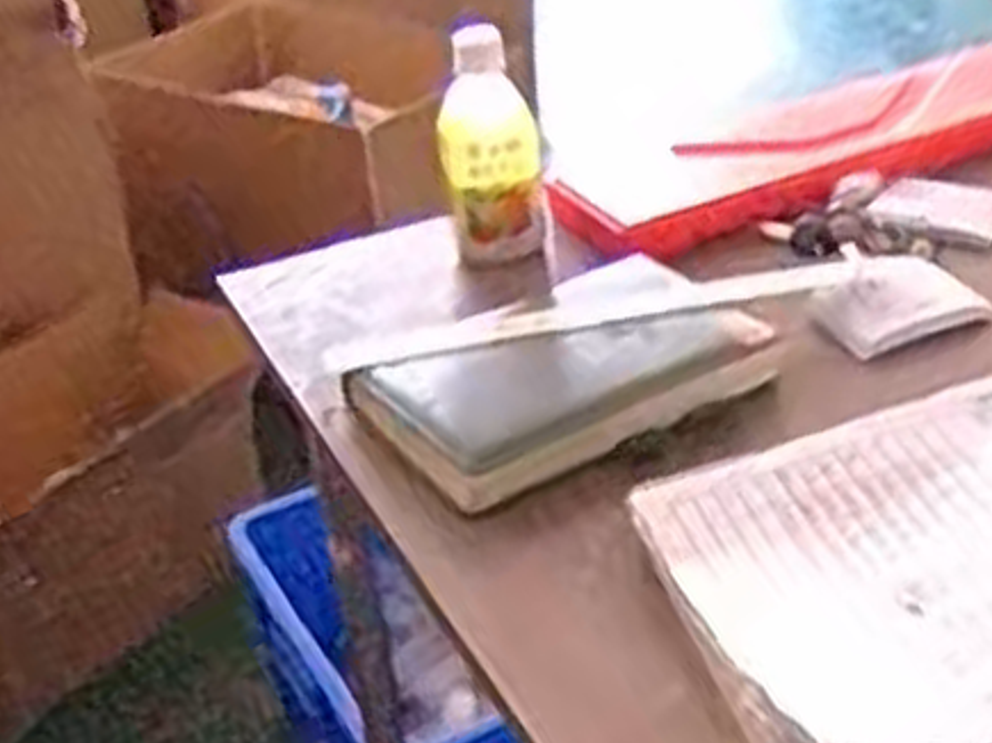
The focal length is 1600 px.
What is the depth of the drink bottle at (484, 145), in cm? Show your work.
Edge pixels: (462, 25), (516, 263)
Real size ≈ 16.0 cm
Size in the image = √((516 - 462)² + (263 - 25)²) = 244 px
Distance from the camera = focal length · real size / size in the image = 1600 · 16.0 / 244 = 104.9 cm
